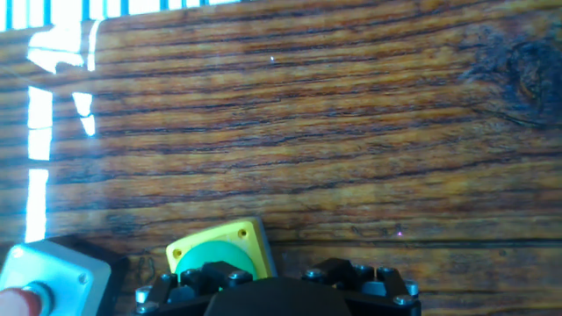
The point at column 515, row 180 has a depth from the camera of 358 millimetres.
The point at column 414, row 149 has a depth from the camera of 366 millimetres.
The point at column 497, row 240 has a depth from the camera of 355 millimetres.
